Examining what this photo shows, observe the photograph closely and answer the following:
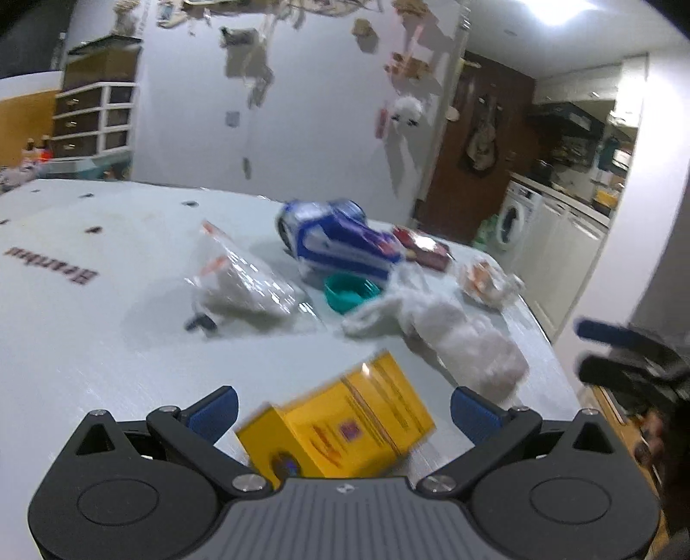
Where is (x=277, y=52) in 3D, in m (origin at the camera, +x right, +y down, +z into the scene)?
(-0.219, -0.857, 0.778)

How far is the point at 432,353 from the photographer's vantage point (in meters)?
0.268

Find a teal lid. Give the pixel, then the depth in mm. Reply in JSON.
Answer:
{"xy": [347, 293], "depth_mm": 311}

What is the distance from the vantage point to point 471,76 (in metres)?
2.245

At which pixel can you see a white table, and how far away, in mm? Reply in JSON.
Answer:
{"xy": [86, 345], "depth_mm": 189}

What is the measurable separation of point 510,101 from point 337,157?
103.40 inches

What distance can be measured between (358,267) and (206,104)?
1035mm

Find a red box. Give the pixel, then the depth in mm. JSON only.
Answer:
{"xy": [425, 250], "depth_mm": 414}

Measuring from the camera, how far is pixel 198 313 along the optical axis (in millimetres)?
251

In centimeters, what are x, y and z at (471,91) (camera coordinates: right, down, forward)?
(119.5, -210.1, 233.0)

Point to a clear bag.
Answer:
(242,284)

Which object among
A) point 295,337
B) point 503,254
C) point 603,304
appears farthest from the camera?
point 503,254

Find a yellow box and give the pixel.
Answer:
(341,427)

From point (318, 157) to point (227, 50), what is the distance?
1.773ft

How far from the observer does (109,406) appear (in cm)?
15.7

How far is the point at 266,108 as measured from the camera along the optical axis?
35.07 inches

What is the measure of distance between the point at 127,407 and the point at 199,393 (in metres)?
0.050

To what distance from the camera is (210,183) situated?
105.3cm

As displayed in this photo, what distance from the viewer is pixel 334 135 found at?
92.4cm

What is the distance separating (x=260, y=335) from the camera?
246mm

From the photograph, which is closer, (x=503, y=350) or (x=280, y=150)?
(x=503, y=350)

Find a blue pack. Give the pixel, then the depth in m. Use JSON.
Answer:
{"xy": [341, 241], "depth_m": 0.304}

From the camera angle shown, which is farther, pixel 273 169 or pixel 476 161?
pixel 476 161
